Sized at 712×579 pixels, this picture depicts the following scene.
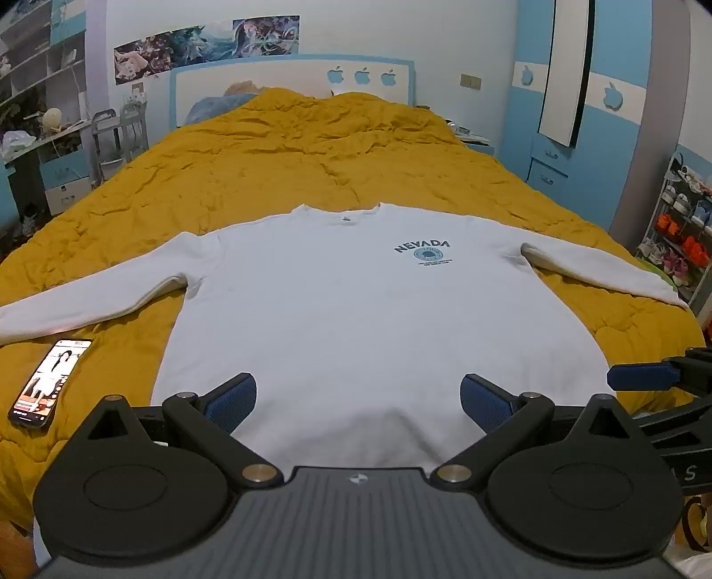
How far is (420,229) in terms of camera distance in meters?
0.59

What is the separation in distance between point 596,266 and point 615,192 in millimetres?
1298

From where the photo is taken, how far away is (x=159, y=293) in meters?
0.38

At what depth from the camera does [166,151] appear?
99.4 centimetres

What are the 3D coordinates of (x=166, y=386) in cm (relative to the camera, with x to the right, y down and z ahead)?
(-16.7, 7.8, 24.9)

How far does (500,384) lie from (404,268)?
0.773 feet

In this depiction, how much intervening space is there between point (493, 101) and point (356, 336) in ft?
7.88

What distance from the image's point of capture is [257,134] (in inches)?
50.62

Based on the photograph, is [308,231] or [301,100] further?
[301,100]

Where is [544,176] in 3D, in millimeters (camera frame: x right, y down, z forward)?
(1219, -788, 1776)

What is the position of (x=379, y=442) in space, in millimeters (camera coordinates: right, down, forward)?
(19, 112, 241)

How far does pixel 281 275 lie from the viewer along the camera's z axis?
439 millimetres

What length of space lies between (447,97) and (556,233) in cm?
177.4

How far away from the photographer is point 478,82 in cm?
184.7

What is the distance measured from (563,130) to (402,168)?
1.35 m

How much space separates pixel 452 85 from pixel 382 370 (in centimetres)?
226.8

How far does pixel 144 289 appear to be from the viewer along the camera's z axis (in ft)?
1.23

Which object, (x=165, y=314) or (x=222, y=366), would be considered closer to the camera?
(x=222, y=366)

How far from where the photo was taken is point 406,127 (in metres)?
1.47

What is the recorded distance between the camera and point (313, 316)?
0.36 m

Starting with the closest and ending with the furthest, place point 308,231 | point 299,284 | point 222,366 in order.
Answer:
point 222,366 → point 299,284 → point 308,231

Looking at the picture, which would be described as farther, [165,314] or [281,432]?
[165,314]

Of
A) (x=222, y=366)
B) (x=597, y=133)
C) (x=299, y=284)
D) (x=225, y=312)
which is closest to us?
(x=222, y=366)
